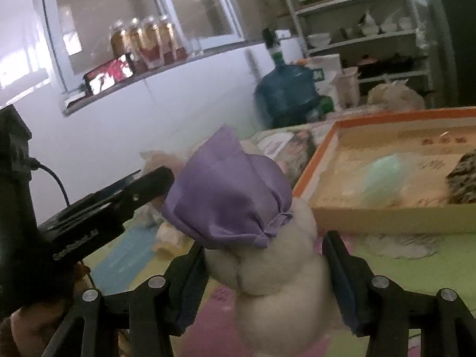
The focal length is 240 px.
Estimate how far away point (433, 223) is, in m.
0.166
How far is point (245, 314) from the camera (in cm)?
8.3
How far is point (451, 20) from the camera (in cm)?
105.8
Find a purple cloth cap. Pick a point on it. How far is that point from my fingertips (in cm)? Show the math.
Where the fingertips would meet: pixel (273, 238), depth ≈ 12.9 cm
Purple cloth cap: pixel (229, 197), depth ≈ 8.3 cm
Forward = object depth - fingertip depth = 8.3 - 12.9 = -4.6 cm
Right of the fingertips ≈ -1.6 cm
Down from the fingertips ≈ -2.8 cm
Distance = √(forward² + right² + down²) = √((-4.6)² + (-1.6)² + (-2.8)²) = 5.6 cm
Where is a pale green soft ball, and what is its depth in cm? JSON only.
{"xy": [385, 177], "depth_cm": 20.5}
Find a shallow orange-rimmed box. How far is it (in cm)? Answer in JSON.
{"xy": [454, 131], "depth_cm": 28.5}
